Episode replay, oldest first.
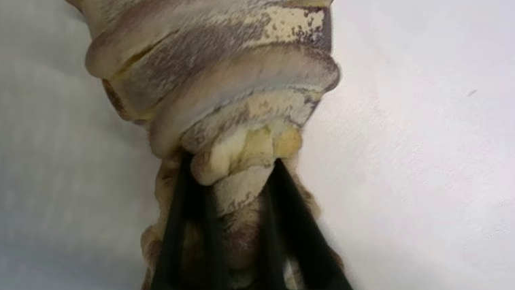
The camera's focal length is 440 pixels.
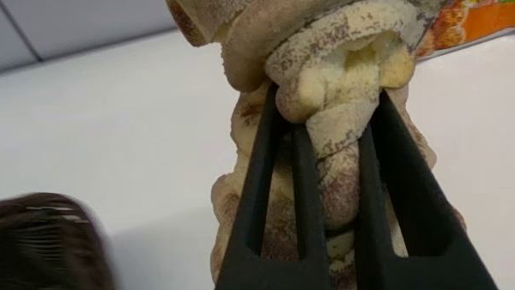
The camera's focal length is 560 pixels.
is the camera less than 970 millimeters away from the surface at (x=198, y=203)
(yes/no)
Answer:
Yes
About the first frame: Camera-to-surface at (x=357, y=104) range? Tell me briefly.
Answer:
Roughly 162 millimeters from the viewpoint.
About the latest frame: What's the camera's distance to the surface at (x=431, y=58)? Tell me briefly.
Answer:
Close to 470 millimeters.
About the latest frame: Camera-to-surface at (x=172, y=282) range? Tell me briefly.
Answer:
The camera is 399 millimeters from the surface at (x=172, y=282).
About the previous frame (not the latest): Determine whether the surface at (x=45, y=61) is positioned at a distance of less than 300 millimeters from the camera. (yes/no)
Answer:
Yes
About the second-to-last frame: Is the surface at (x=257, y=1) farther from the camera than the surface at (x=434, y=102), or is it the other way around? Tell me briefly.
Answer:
The surface at (x=434, y=102).
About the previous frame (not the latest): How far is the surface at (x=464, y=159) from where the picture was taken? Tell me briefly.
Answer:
I'd say 172 millimeters.
